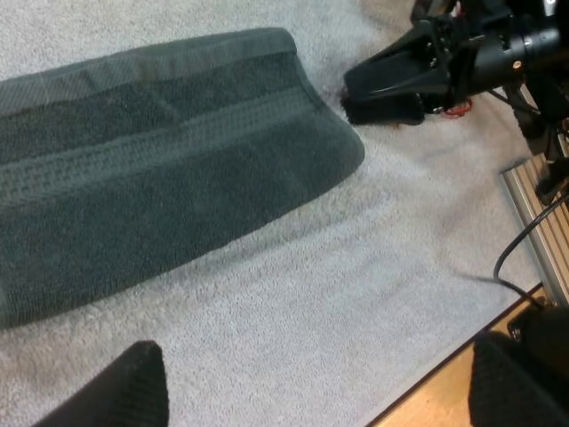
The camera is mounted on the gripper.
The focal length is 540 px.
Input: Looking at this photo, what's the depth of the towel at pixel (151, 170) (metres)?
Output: about 0.354 metres
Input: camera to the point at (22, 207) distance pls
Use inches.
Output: about 12.0 inches
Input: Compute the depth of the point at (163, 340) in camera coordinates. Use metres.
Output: about 0.330 metres
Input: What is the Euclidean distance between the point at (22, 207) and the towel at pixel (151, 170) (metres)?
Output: about 0.081 metres
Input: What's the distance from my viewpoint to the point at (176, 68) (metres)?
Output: about 0.384 metres
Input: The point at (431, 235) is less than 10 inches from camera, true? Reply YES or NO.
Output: NO
